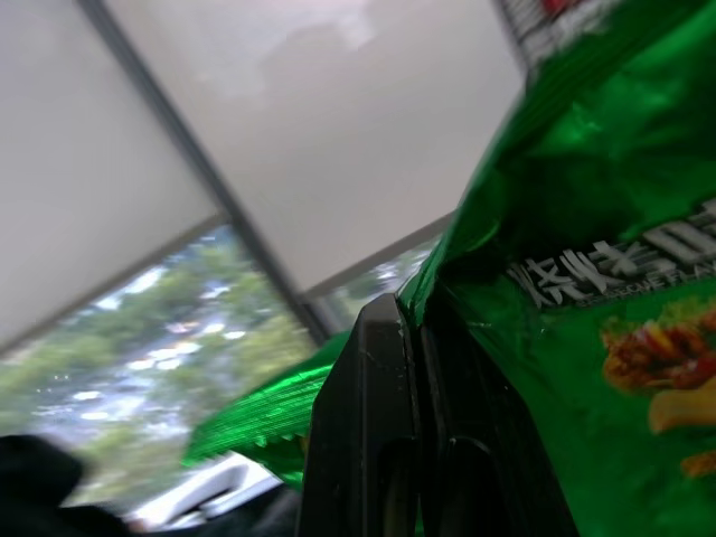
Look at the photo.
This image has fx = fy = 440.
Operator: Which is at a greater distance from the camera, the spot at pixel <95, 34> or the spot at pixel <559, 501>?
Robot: The spot at pixel <95, 34>.
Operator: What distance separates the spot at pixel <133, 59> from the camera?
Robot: Around 847 millimeters.
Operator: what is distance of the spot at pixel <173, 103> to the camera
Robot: Around 869 millimeters.
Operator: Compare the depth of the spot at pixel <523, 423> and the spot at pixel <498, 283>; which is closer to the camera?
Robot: The spot at pixel <523, 423>.
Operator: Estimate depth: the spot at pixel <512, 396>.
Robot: Around 69 millimeters.
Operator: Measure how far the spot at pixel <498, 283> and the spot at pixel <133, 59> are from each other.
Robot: Around 976 millimeters.
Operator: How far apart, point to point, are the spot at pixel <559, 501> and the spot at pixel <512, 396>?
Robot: Around 15 millimeters.
